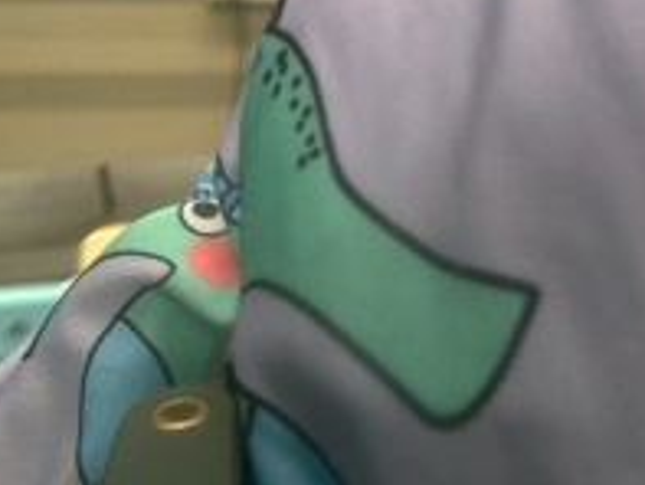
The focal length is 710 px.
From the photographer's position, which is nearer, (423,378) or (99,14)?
(423,378)

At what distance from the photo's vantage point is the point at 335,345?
0.239ft

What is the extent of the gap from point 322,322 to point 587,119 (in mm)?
33

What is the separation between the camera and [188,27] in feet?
4.743

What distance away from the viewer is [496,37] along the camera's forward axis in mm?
68

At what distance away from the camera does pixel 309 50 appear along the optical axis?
0.082m

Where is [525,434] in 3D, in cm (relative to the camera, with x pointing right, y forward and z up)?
(1.8, 6.1, -1.7)

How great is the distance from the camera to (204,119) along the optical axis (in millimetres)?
1561

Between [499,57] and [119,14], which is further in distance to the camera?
[119,14]

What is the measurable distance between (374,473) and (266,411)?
0.053ft

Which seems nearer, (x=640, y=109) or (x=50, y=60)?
(x=640, y=109)

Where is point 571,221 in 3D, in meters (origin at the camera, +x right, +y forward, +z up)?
(0.022, 0.061, 0.002)

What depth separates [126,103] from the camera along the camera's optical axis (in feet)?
4.892

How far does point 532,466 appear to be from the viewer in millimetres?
61

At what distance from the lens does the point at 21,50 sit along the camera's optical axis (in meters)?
1.381

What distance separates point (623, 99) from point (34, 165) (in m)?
1.579

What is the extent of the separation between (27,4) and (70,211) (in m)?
0.630

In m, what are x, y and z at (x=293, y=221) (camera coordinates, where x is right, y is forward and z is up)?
(-0.003, 0.079, 0.002)

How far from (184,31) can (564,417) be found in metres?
1.483

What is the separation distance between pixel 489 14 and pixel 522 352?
3.3 centimetres

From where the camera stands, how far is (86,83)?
1448 mm
